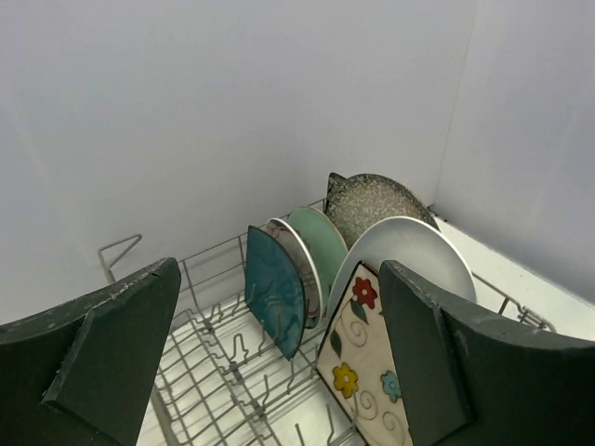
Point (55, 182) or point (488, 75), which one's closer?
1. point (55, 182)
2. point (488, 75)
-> 1
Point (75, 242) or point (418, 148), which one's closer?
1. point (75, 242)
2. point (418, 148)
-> 1
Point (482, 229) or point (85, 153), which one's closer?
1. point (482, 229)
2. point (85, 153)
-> 2
